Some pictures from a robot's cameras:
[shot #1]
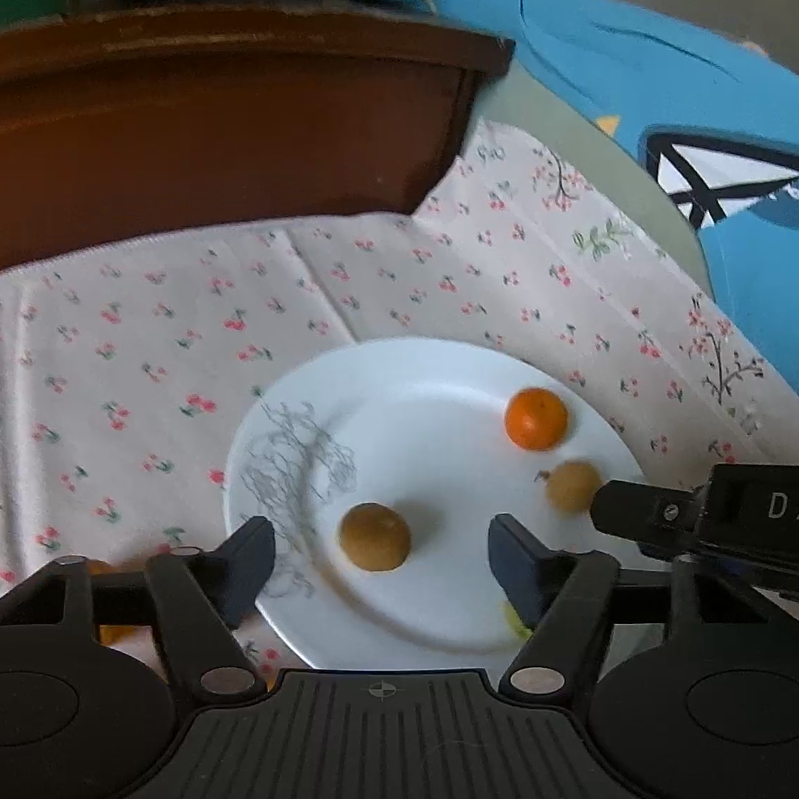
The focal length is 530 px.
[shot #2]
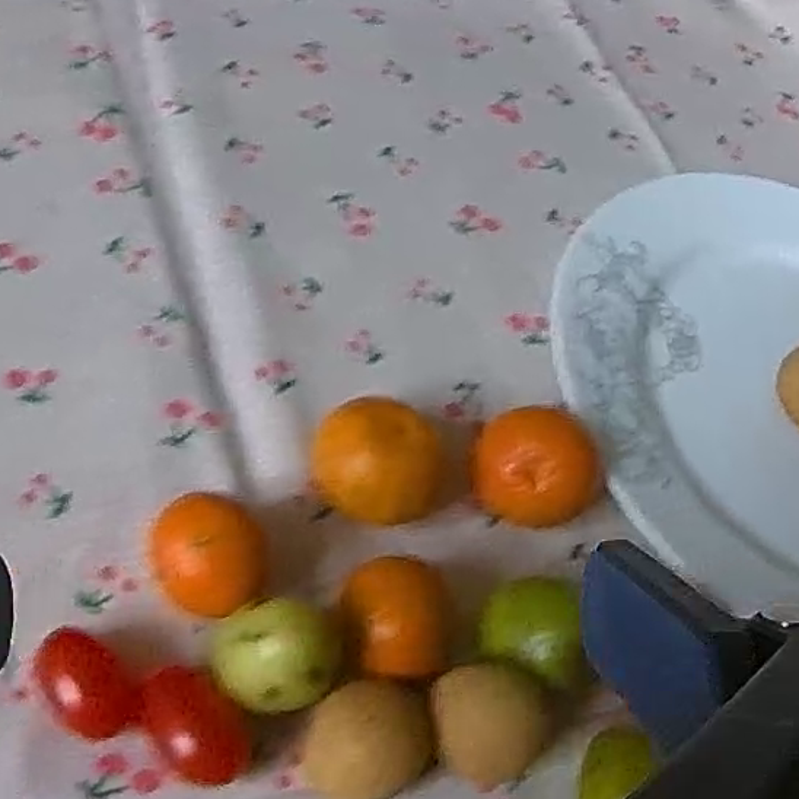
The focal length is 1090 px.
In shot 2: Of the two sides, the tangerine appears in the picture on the left.
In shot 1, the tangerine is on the right.
